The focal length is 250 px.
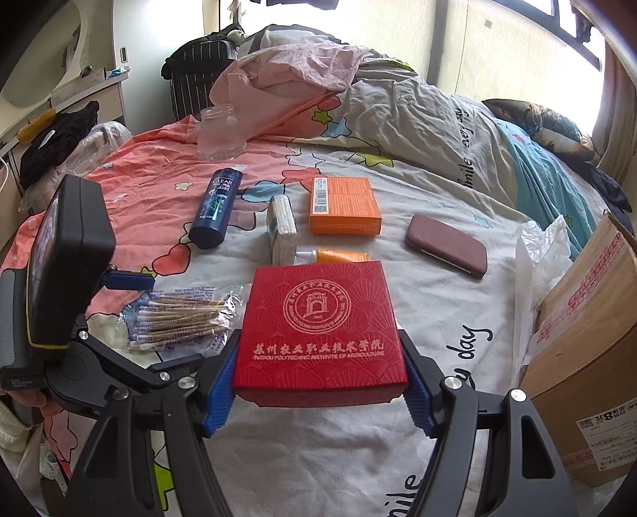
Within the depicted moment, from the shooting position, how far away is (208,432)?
0.195 ft

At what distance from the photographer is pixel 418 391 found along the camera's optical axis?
2.98 inches

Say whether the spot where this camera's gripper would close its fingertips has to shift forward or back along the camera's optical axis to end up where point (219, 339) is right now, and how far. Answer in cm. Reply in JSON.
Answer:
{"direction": "forward", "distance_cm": 5.1}

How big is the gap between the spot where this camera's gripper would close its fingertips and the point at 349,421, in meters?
0.068

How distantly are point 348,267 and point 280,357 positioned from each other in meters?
0.057

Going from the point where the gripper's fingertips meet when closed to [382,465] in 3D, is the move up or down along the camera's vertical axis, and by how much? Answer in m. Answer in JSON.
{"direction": "down", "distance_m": 0.092}

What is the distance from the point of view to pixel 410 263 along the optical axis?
0.241m

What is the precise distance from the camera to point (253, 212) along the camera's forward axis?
0.287m

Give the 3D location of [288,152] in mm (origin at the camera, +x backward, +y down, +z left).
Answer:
(-408, -218, 55)

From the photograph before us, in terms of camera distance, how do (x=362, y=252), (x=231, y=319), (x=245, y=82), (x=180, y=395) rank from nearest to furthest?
(x=180, y=395), (x=231, y=319), (x=362, y=252), (x=245, y=82)

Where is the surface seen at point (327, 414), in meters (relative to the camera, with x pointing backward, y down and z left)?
(-0.145, 0.096, -0.006)

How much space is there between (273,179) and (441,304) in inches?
11.05

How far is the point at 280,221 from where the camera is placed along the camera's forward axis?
0.209 metres

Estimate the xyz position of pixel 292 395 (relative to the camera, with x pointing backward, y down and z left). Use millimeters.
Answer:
(-85, 47, 10)

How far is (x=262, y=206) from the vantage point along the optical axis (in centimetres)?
29.7

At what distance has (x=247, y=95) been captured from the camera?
0.396 m

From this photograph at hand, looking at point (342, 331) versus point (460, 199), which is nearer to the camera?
point (342, 331)

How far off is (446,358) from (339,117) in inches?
17.90

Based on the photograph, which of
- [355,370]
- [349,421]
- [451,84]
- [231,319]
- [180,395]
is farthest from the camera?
[451,84]

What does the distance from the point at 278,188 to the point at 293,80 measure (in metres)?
0.293

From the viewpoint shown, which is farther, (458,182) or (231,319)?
(458,182)

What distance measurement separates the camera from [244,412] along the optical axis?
14.5 cm

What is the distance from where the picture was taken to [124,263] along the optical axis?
225 millimetres

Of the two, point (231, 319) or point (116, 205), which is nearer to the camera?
point (231, 319)

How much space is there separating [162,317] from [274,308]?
13.5 cm

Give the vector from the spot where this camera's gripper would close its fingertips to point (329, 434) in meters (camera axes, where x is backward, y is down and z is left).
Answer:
(-0.008, 0.072, -0.006)

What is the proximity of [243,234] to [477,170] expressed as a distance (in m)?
0.404
